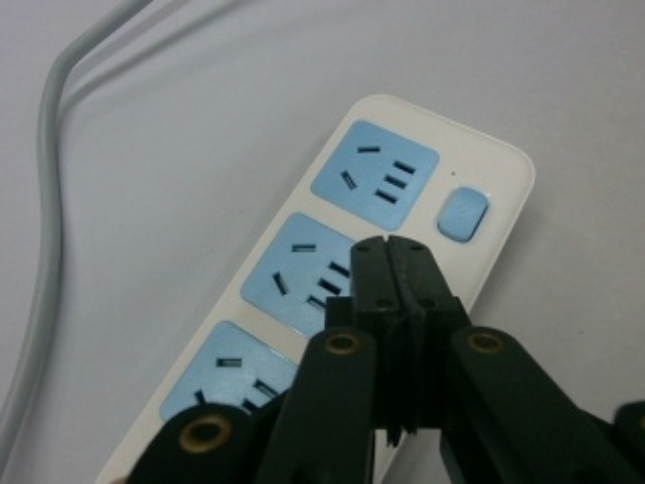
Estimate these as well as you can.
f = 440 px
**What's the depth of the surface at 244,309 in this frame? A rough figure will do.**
0.14 m

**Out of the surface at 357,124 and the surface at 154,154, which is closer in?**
the surface at 357,124

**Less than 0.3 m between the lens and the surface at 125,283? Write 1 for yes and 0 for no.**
1

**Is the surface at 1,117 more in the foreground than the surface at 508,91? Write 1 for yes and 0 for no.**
0

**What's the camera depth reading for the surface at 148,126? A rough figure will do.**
0.21 m

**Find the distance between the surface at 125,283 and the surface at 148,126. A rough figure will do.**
0.08 m

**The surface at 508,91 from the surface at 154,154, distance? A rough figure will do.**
0.16 m

